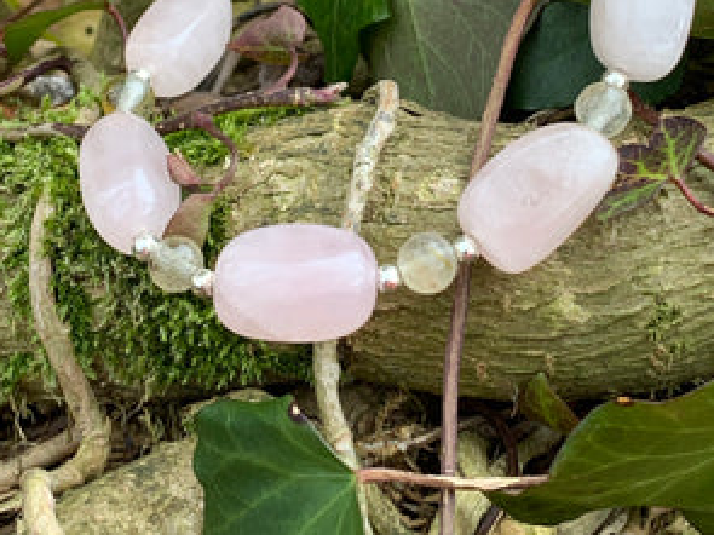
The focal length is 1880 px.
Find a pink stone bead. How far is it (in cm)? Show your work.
Pixel: (296, 284)
Edges: (214, 289), (376, 279)
Span in pixels = √((376 - 214)² + (289 - 279)²) = 162 px
True span ≈ 1.9 cm
Depth = focal length · true span / span in pixels = 1880 · 1.9 / 162 = 22.0 cm
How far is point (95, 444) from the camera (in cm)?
22.9
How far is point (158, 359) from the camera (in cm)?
23.1
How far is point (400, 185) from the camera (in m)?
0.226
